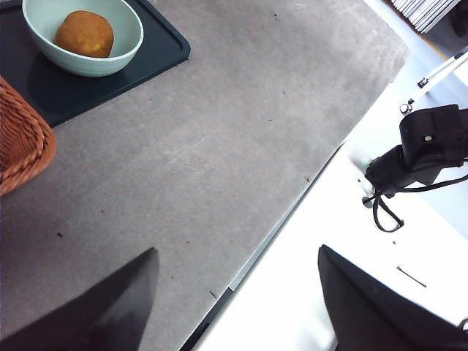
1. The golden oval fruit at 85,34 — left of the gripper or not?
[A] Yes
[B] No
A
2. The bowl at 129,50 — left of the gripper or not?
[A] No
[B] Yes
B
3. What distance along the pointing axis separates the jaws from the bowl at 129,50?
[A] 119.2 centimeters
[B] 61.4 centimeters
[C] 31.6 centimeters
C
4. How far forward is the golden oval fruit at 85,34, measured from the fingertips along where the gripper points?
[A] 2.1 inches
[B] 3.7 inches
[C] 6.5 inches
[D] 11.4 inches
D
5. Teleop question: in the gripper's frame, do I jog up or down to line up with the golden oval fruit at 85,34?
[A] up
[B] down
A
